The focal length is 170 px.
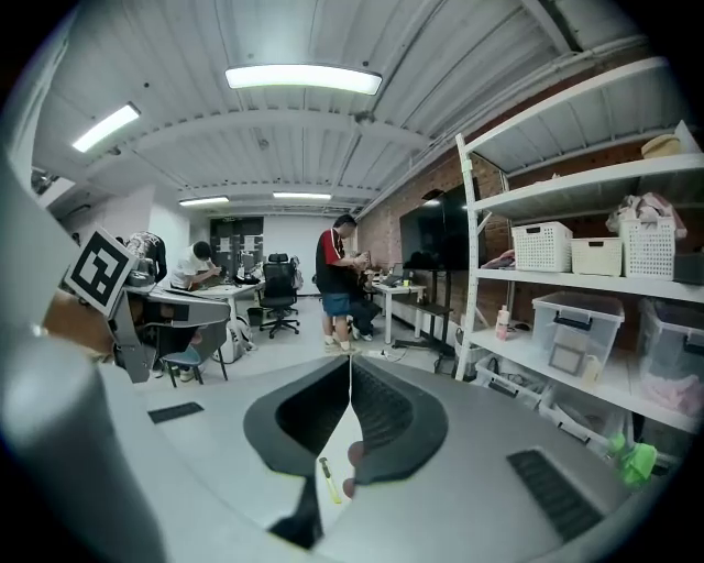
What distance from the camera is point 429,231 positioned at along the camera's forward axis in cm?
159.2

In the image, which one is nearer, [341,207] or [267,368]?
[267,368]

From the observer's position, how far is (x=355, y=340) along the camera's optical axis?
2.292 m

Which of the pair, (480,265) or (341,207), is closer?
(480,265)

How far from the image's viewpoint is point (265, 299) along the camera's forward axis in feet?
8.032

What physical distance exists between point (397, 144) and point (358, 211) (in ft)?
9.683

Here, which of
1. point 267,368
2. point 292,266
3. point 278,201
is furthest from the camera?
point 278,201

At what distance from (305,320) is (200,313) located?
10.347 ft

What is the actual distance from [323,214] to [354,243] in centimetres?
139.5

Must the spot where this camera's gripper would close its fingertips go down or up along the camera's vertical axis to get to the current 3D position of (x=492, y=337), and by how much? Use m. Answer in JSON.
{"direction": "down", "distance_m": 0.324}

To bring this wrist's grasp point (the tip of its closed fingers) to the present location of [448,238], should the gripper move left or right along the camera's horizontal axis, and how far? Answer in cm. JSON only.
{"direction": "right", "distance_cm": 83.8}

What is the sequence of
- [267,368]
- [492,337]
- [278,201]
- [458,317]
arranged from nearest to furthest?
[492,337]
[267,368]
[458,317]
[278,201]

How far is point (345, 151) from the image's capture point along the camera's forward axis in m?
2.183

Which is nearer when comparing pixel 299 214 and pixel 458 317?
pixel 458 317

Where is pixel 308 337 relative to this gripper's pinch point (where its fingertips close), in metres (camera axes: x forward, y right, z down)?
(2.279, -0.691, 0.815)

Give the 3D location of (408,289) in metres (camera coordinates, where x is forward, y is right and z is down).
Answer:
(2.140, 0.709, 0.136)

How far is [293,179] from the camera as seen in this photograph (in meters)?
3.182

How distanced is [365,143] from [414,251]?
1.847 meters

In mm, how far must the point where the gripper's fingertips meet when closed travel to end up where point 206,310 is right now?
169

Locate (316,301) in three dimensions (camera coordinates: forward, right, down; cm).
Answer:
(471.0, -111.5, 64.7)

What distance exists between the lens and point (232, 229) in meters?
4.605

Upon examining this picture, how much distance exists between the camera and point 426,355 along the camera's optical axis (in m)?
1.801

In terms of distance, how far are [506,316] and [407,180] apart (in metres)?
2.640

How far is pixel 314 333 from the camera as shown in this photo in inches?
99.48

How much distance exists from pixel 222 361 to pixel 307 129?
9.473ft

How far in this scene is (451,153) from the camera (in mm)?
1609

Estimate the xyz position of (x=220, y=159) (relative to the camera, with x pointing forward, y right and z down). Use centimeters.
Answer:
(204.7, -233.1, -207.6)
